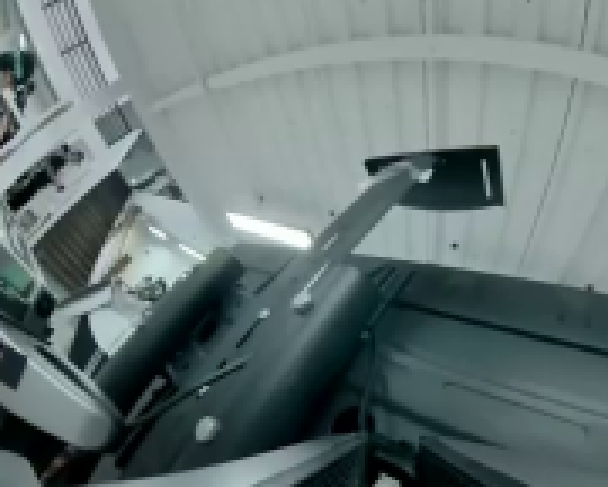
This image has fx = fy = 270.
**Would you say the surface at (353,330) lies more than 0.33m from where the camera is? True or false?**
false

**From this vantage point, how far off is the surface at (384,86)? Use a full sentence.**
The picture puts the surface at (384,86) at a depth of 1.47m.

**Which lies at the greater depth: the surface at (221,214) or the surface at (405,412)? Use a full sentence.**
Of the pair the surface at (221,214) and the surface at (405,412), the one farther out is the surface at (221,214).

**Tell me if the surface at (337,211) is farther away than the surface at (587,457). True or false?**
true

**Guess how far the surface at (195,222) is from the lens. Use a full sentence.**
The distance between the camera and the surface at (195,222) comes out to 5.28m.

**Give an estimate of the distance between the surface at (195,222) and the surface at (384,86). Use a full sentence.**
The distance of the surface at (195,222) from the surface at (384,86) is about 4.53m.

